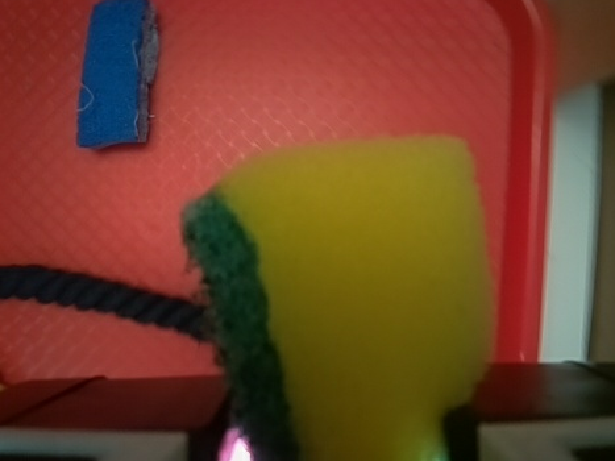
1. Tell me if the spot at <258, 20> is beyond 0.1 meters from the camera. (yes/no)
yes
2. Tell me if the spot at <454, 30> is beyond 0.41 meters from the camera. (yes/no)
no
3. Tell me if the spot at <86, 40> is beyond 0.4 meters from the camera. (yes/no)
no
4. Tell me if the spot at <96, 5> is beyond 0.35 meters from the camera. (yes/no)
no
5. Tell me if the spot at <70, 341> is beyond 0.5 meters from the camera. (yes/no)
no
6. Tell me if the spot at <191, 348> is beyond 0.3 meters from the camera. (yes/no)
no
